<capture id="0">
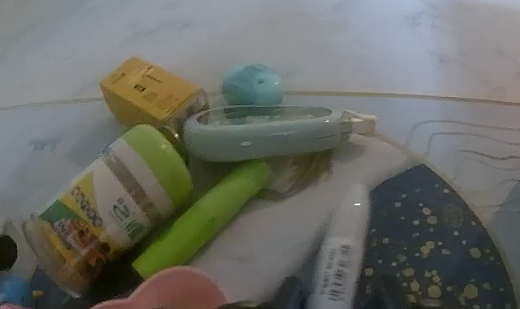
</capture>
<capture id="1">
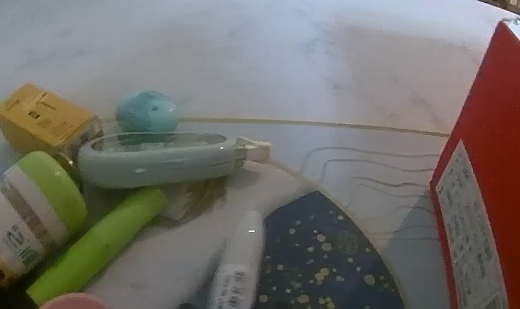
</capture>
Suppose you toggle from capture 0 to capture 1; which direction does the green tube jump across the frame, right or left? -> left
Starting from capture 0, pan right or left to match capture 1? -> right
